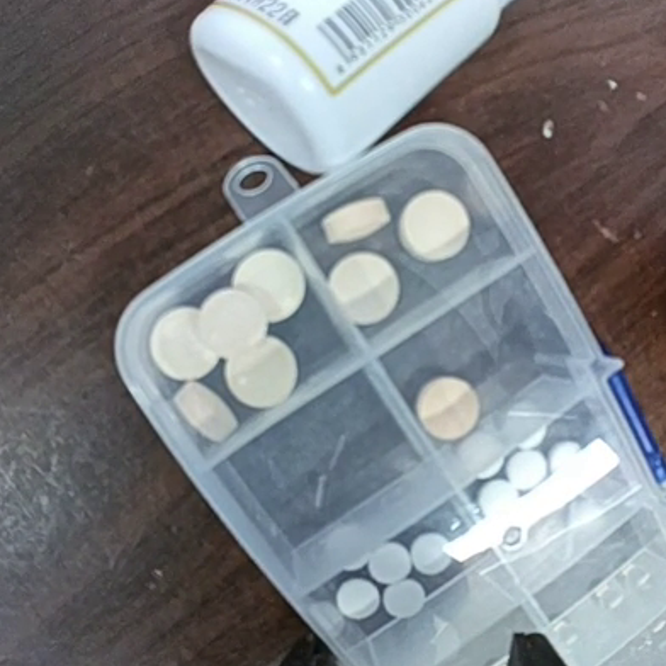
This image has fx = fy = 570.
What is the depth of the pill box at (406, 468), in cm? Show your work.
Actual size ≈ 7.0 cm
Edges: (257, 562), (600, 348)
Apparent size = √((600 − 257)² + (562 − 348)²) = 404 px
Distance = focal length × actual size / apparent size = 570 × 7.0 / 404 = 9.9 cm
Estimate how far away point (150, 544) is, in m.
0.10
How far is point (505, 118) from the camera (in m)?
0.11
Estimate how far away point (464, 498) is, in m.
0.10
